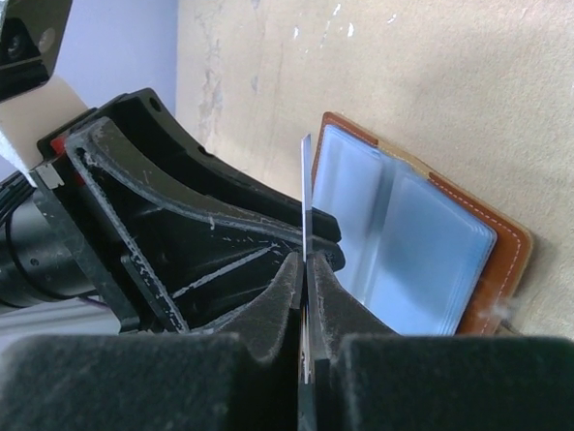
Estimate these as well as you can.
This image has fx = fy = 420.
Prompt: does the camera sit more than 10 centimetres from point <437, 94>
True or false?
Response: true

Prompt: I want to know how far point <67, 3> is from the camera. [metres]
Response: Roughly 0.172 metres from the viewpoint.

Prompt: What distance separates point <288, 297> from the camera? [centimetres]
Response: Around 9.9 centimetres.

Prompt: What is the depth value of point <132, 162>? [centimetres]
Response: Its depth is about 16.4 centimetres.

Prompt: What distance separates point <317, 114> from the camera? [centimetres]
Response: It's 28.1 centimetres away.

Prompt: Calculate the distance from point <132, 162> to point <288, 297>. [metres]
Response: roughly 0.097 metres

